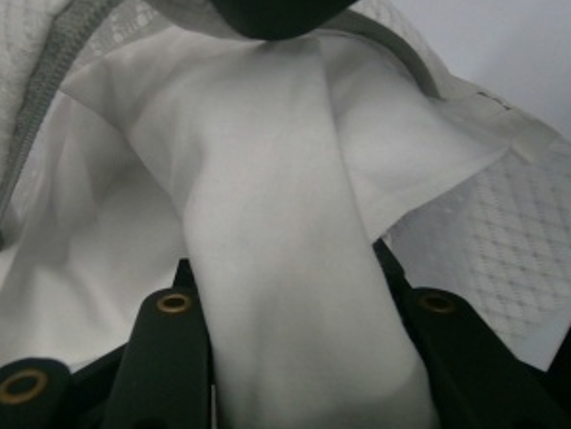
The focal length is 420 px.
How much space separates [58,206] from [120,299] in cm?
5.4

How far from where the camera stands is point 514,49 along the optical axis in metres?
0.298

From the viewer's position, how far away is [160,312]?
75 mm

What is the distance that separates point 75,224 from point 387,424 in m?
0.160

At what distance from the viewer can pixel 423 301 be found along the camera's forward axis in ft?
0.264

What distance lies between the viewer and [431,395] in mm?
65

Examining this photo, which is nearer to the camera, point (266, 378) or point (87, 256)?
point (266, 378)

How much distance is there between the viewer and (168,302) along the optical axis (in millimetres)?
80

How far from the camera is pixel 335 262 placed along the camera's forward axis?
0.072 m

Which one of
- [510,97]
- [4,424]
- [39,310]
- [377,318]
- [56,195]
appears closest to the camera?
[4,424]

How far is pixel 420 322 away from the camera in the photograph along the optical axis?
7.4 centimetres

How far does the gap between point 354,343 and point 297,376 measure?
10mm

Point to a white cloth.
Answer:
(283, 262)

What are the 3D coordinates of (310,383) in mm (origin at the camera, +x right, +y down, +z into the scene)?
(4, 26, 65)

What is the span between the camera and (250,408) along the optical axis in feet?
0.215

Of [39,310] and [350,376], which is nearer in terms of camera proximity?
[350,376]

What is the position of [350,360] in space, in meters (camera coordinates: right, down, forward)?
(0.010, 0.023, 0.066)

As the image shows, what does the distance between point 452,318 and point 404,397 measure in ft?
0.063
